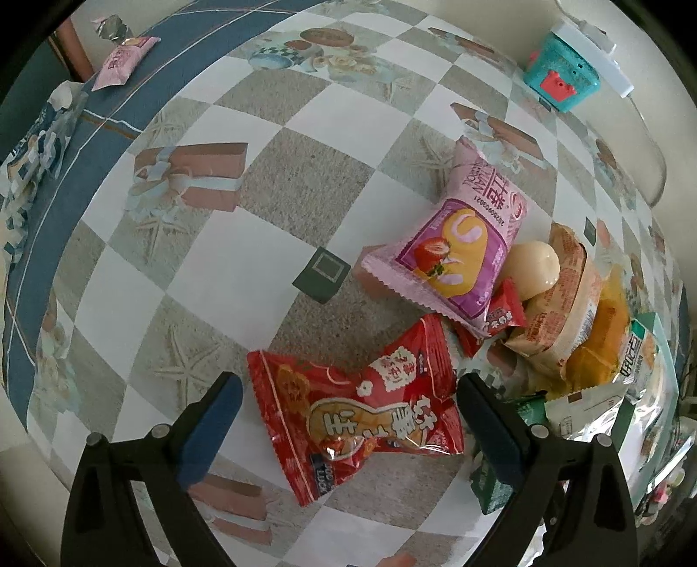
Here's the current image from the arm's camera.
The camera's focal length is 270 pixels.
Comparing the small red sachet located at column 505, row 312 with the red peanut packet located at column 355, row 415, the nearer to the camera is the red peanut packet.
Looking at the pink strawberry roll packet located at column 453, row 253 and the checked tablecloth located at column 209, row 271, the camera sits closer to the pink strawberry roll packet.
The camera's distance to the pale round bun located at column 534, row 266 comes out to 114 mm.
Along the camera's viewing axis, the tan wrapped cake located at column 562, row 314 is 114 mm out.
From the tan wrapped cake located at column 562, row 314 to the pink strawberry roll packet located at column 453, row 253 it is 81 mm.
